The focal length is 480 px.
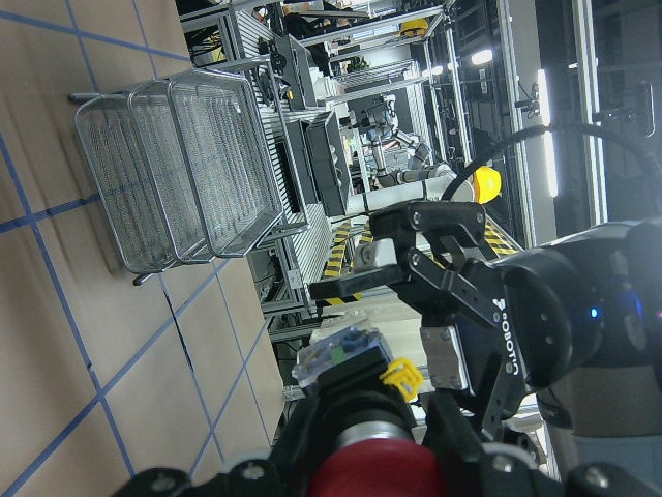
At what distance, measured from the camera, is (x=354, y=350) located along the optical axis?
0.612ft

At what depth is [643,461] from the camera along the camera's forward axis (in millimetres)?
270

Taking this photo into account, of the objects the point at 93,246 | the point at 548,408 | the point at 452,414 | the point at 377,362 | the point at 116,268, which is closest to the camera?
the point at 452,414

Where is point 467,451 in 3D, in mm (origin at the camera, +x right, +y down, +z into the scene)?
(33, 51, 119)

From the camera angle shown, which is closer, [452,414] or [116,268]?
[452,414]

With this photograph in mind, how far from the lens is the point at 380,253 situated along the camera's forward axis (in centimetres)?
21.1

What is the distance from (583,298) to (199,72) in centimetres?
64.6

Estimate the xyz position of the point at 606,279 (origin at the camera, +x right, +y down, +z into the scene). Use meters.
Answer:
(0.151, 0.017, 0.265)

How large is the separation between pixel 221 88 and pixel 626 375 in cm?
81.0

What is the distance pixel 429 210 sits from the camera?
225 mm

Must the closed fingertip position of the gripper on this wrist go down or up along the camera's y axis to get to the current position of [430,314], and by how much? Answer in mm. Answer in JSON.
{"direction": "up", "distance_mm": 26}

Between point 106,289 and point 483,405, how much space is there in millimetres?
598

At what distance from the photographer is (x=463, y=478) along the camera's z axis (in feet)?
0.38

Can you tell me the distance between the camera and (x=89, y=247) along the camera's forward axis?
0.66 meters

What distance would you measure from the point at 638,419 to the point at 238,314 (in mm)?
998

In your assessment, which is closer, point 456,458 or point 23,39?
point 456,458

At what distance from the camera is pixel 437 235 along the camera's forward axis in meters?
0.24

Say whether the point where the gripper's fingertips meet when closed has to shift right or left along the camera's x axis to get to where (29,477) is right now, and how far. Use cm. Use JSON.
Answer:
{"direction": "left", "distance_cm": 32.9}

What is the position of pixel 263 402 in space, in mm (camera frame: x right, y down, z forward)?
(-186, 398, 1232)

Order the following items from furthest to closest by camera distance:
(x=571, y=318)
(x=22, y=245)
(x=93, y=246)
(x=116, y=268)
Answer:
(x=116, y=268) > (x=93, y=246) > (x=22, y=245) > (x=571, y=318)

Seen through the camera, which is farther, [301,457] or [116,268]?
[116,268]

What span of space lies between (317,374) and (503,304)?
119 millimetres

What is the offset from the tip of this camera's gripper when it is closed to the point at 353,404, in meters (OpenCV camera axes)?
(-0.006, -0.010, -0.012)

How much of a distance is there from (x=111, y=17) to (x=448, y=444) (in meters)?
0.93

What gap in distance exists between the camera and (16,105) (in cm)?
56.9

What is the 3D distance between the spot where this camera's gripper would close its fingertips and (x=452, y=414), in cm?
3.1

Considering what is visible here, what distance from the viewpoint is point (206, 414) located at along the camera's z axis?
2.979 ft
